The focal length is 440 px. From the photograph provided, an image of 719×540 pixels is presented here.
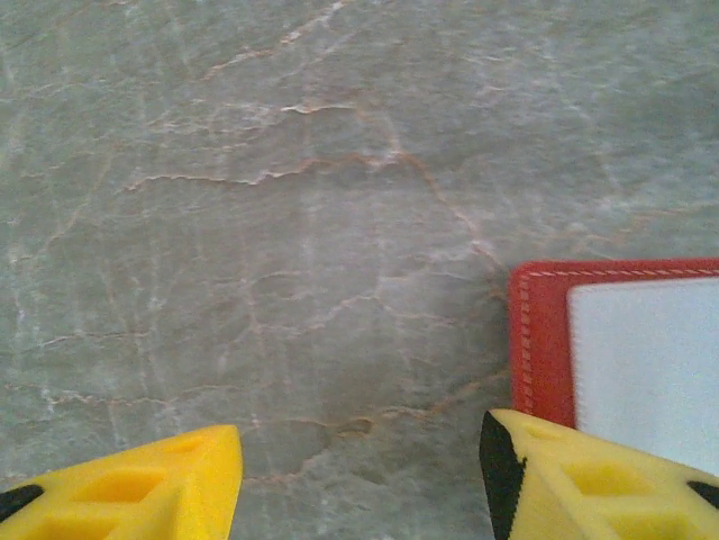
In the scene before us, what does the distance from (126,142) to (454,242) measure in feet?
0.41

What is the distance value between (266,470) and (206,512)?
65 millimetres

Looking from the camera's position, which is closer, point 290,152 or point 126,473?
point 126,473

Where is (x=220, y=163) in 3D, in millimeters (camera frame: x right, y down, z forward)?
(-45, -36, 149)

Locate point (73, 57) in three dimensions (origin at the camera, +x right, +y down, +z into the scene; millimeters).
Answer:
(-109, -83, 171)

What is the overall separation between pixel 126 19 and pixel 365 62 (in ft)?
0.32

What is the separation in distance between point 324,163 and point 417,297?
0.166 feet

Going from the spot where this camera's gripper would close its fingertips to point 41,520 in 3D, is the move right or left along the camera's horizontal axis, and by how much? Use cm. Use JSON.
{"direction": "left", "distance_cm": 4.3}

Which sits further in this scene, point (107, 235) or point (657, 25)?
point (107, 235)

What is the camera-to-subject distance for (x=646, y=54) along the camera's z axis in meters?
0.12

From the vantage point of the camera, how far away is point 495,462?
0.08m

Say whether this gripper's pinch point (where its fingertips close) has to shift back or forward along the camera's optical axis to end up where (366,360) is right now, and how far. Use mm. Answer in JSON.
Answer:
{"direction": "forward", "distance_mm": 36}

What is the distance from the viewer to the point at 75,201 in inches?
6.51

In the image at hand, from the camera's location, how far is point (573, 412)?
10.9 centimetres

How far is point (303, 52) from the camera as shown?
0.468 ft

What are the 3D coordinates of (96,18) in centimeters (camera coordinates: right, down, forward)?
(-10.0, -9.7, 16.9)

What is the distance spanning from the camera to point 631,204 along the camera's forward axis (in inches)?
4.45

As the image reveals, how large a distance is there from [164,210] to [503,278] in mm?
114

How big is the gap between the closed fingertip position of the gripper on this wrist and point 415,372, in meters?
0.04

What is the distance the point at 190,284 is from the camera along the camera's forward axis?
0.15 metres

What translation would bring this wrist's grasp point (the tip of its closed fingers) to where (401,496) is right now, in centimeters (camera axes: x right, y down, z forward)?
(1.2, 2.9, 3.1)

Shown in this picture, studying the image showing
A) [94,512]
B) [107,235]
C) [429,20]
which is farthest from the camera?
[107,235]

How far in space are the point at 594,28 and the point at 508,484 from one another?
11.7 cm

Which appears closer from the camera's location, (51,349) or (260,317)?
(260,317)

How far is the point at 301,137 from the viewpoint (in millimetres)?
141

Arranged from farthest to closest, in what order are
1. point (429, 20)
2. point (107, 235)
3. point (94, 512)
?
point (107, 235)
point (429, 20)
point (94, 512)

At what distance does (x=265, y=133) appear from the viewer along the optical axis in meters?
0.14
